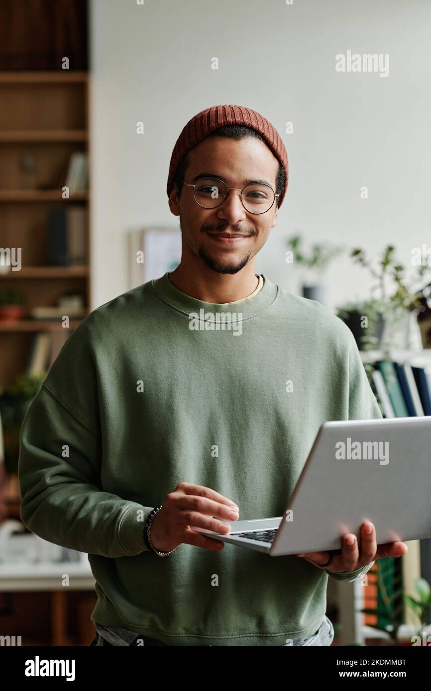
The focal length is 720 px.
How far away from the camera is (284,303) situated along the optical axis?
46.0 inches

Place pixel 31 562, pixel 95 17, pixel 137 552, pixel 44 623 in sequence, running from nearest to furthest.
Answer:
pixel 137 552
pixel 31 562
pixel 44 623
pixel 95 17

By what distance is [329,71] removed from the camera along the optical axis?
3609 millimetres

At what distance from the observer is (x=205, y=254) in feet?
3.60

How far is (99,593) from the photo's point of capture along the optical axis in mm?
1146

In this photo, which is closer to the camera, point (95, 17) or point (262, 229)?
point (262, 229)

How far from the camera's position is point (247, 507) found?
108 cm

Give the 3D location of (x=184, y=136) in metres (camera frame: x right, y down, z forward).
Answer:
(-0.05, -0.33, 1.12)

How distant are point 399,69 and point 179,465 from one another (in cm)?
313

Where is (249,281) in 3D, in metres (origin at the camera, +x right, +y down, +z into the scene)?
(0.06, -0.10, 1.16)

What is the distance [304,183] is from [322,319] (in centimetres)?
260

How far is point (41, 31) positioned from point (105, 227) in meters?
1.08

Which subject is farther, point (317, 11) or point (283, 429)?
point (317, 11)

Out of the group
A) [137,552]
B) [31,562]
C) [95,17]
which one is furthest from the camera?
[95,17]

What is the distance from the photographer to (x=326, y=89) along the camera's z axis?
3617 mm

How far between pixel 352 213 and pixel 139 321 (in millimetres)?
2720

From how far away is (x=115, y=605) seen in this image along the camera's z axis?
3.49ft

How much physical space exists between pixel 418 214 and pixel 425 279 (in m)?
0.35

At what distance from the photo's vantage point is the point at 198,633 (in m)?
1.05

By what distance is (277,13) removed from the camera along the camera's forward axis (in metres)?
3.58

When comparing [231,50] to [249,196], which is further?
[231,50]

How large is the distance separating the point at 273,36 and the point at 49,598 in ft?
9.47

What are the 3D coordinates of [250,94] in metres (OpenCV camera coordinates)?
(0.18, -1.26, 3.60)
